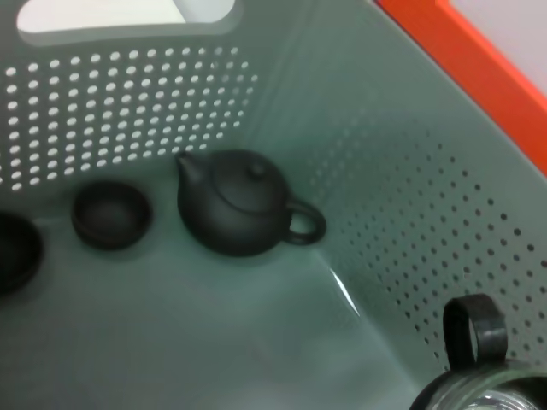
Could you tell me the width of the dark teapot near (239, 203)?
84 millimeters
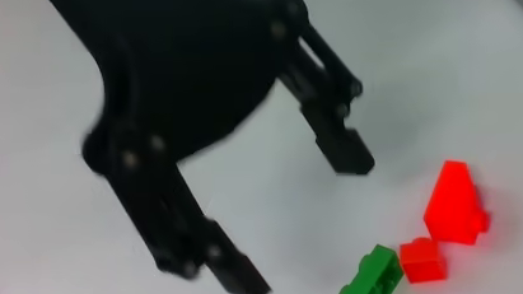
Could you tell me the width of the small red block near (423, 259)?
17 millimeters
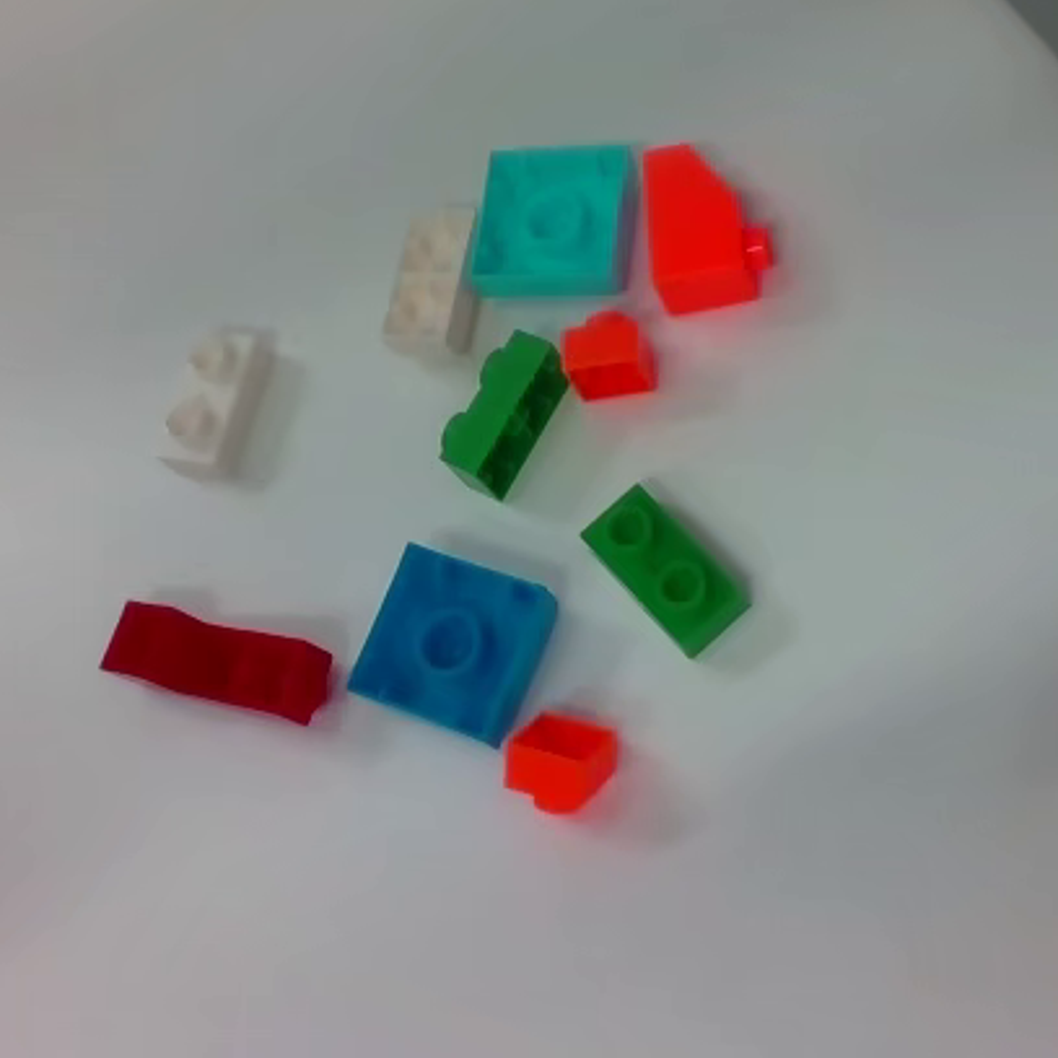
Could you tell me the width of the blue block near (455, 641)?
34 millimeters
